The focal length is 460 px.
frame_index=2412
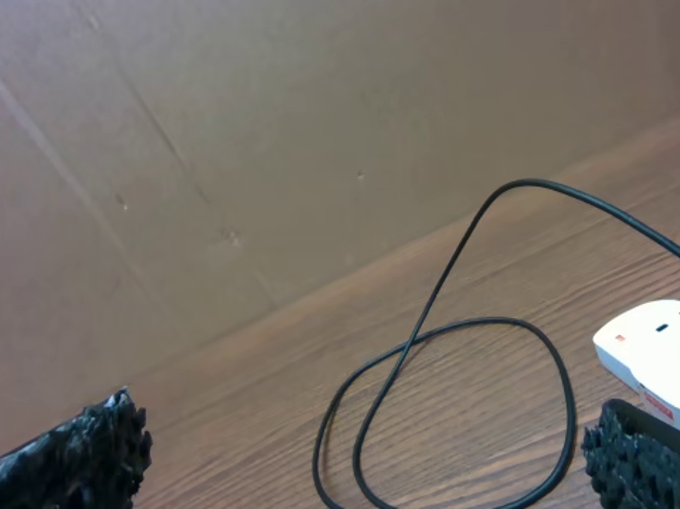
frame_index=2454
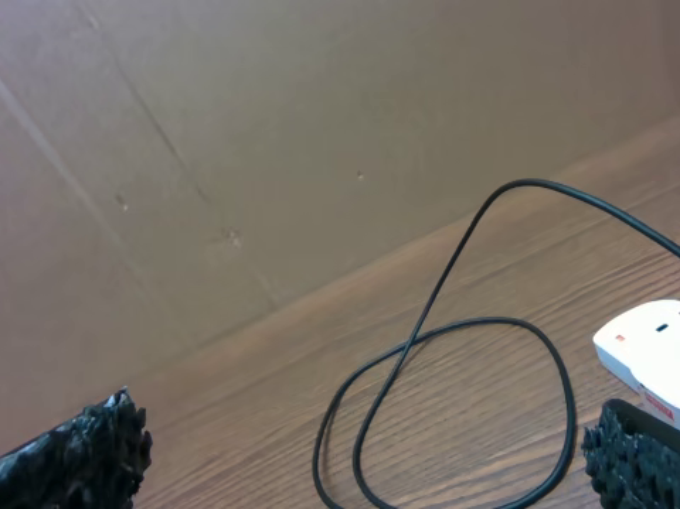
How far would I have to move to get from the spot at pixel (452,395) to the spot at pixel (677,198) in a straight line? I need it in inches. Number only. 11.6
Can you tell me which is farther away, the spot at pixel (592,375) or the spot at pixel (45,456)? spot at pixel (592,375)
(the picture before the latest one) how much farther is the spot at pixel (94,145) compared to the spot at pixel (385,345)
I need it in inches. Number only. 5.6
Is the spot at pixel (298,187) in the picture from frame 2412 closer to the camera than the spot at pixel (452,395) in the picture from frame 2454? no
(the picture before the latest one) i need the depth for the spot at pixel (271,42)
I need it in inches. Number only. 21.5
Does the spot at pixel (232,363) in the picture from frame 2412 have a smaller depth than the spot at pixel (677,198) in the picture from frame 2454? no
